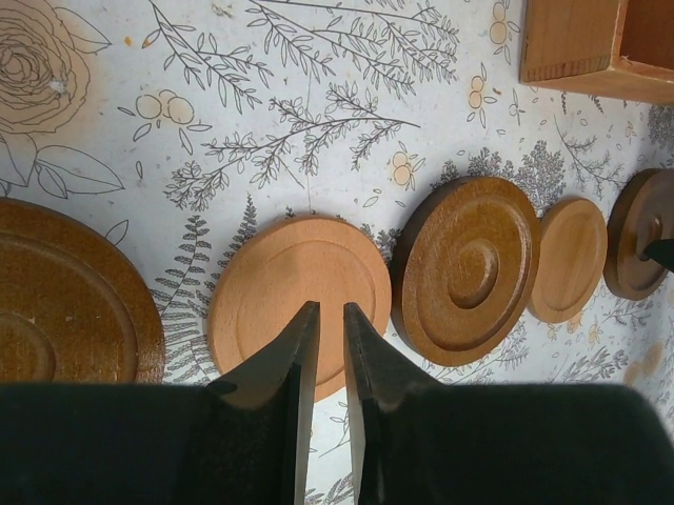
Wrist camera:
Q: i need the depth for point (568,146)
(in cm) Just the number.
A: 26.5
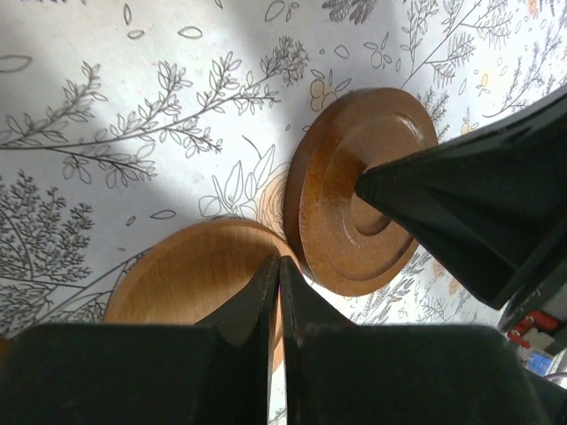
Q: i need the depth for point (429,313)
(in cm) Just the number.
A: 27.2
